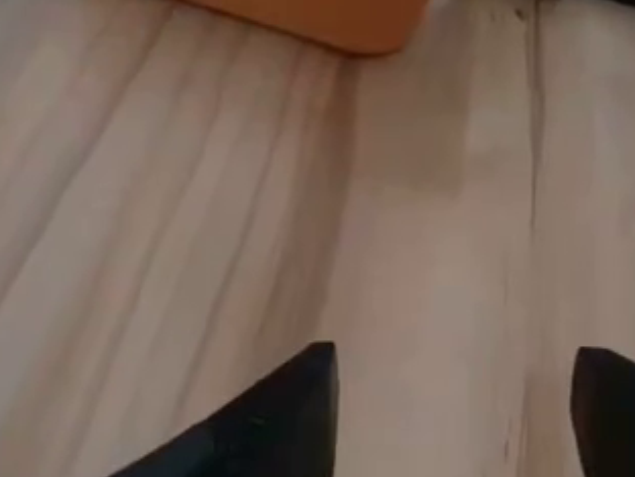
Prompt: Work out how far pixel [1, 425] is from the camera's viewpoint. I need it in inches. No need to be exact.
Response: approximately 11 in

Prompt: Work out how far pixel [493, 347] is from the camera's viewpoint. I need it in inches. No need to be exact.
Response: approximately 13 in

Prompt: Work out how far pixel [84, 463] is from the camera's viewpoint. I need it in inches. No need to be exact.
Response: approximately 11 in

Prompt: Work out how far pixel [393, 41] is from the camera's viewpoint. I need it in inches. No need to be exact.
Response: approximately 18 in

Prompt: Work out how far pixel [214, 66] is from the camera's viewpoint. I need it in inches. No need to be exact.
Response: approximately 17 in

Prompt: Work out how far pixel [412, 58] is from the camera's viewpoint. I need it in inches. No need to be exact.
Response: approximately 18 in

